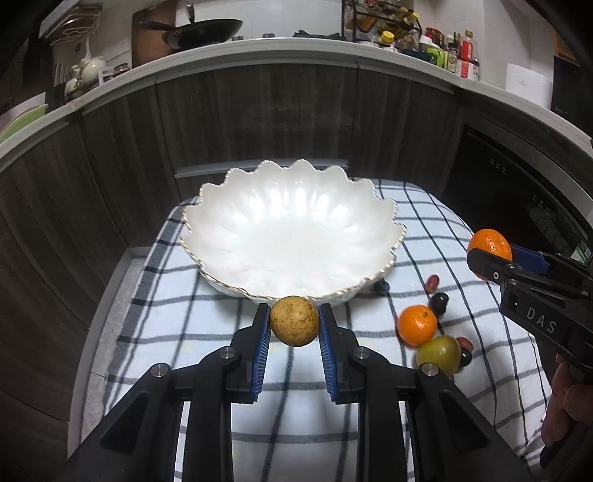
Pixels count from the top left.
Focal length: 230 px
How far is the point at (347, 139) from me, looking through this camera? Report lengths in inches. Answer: about 24.9 inches
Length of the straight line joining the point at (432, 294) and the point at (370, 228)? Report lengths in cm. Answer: about 13.0 centimetres
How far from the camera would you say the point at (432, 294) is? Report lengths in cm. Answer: about 26.0 centimetres
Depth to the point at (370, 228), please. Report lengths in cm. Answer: about 31.7 centimetres
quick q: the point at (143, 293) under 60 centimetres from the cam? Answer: yes
